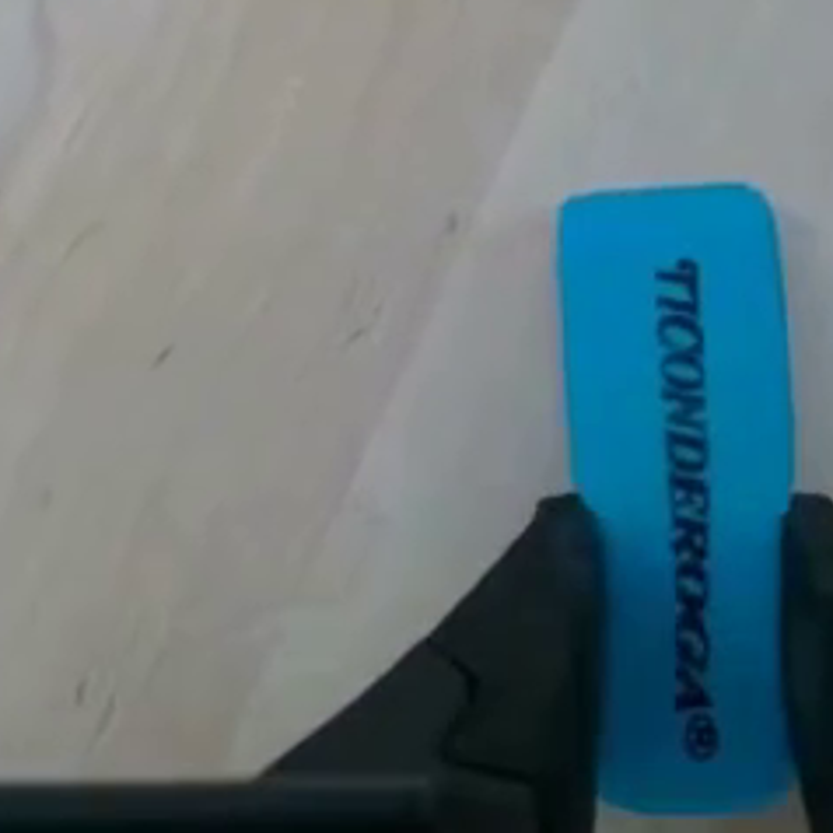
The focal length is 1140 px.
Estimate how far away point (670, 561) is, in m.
0.100
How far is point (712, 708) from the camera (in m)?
0.097
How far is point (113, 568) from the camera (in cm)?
10.7
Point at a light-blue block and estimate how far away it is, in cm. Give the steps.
Position in the image: (677, 414)
Edges: (664, 186), (707, 815)
Span in pixels = √((707 − 664)² + (815 − 186)²) = 630 px
Physical span ≈ 5.5 cm
Depth = focal length × physical span / span in pixels = 1140 × 5.5 / 630 = 10.0 cm
